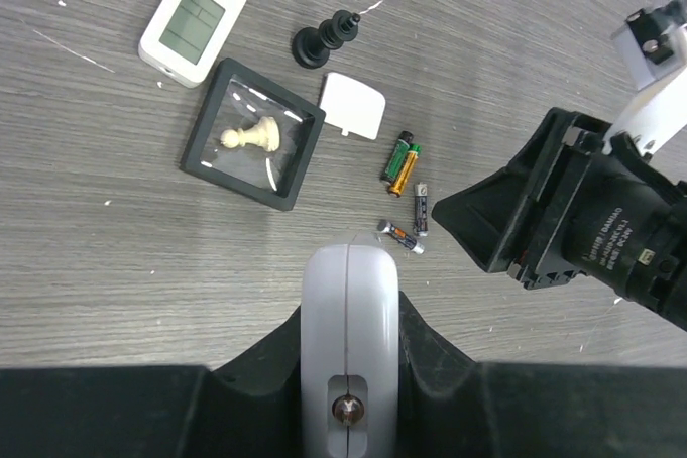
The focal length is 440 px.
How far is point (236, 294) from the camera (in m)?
0.280
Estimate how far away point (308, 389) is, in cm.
7.0
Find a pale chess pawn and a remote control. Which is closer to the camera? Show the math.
Pale chess pawn: pixel (251, 136), depth ≈ 26.0 cm
Remote control: pixel (190, 36), depth ≈ 23.4 cm
Comparison: 23.4 < 26.0
Answer: remote control
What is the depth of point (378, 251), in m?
0.079
